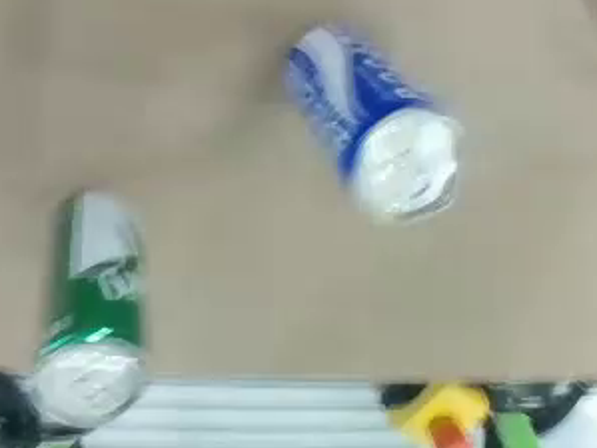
the green can located at x=88, y=379 aperture needed ... 4.2 centimetres
the green can located at x=88, y=379 z-depth ... 31.3 centimetres
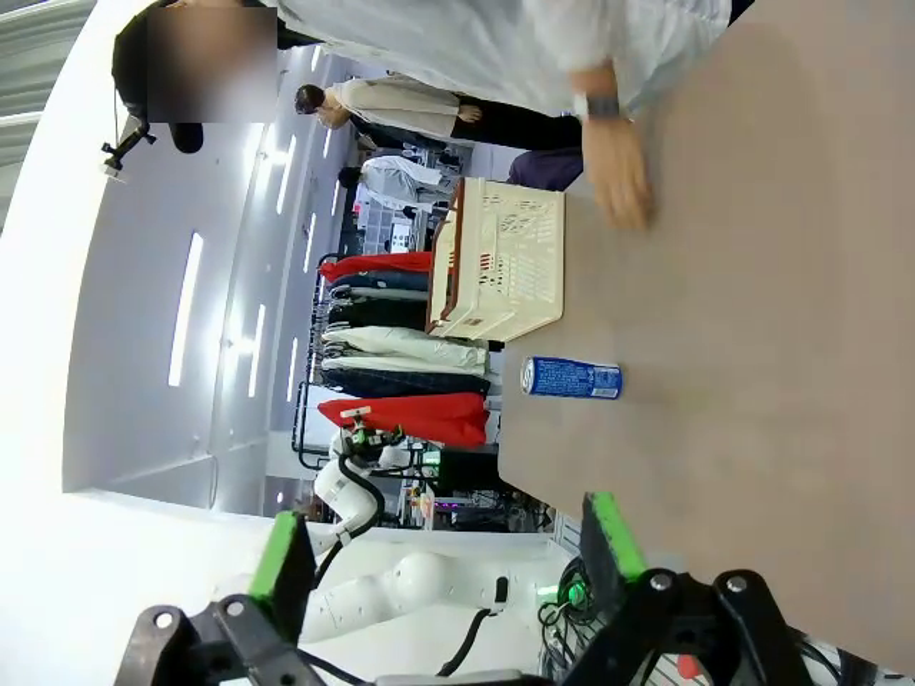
the blue can located at x=558, y=378 aperture needed ... 4.8 centimetres
the basket located at x=496, y=249 z-depth ... 90.9 centimetres
